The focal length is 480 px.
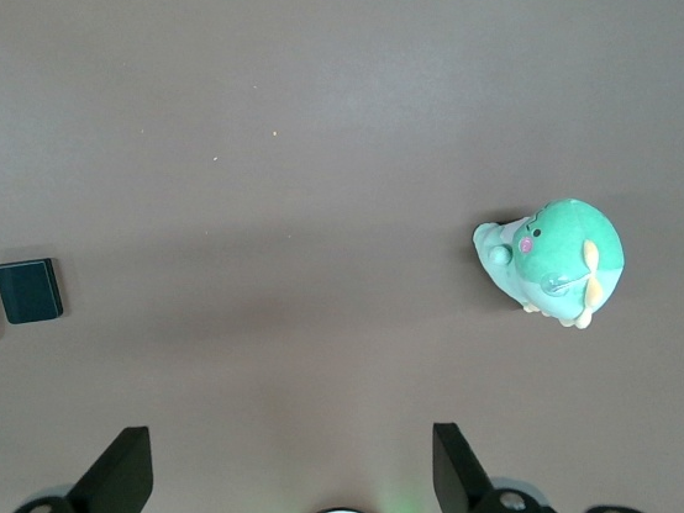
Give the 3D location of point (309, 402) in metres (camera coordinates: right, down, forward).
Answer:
(-0.048, 0.212, 0.688)

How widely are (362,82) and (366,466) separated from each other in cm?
54.6

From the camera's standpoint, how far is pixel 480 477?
0.12 metres

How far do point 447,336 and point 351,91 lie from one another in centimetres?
35.2

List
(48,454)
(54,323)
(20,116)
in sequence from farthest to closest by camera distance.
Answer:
(48,454), (54,323), (20,116)

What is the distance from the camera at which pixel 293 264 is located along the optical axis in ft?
2.11

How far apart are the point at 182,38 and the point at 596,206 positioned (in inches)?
22.50

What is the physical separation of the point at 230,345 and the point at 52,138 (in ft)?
1.18

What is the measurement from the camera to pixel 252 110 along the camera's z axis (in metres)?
0.60

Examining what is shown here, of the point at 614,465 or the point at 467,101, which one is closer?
the point at 467,101

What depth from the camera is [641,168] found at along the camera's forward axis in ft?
2.06

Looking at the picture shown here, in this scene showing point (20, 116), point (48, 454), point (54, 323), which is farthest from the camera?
point (48, 454)

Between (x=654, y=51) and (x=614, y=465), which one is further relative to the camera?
(x=614, y=465)

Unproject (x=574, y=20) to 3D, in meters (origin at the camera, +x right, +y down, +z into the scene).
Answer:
(0.282, -0.287, 0.587)

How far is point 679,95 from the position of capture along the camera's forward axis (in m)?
0.61

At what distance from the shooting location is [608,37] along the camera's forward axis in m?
0.59

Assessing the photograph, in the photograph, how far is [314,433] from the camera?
699mm

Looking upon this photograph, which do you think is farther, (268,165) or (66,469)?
(66,469)

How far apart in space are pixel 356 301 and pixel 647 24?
1.626 ft

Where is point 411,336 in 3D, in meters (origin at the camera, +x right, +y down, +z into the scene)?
(0.097, 0.111, 0.670)

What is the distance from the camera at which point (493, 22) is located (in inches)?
23.05

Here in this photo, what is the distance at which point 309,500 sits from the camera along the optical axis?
0.72 metres

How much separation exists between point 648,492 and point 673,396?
0.528 feet
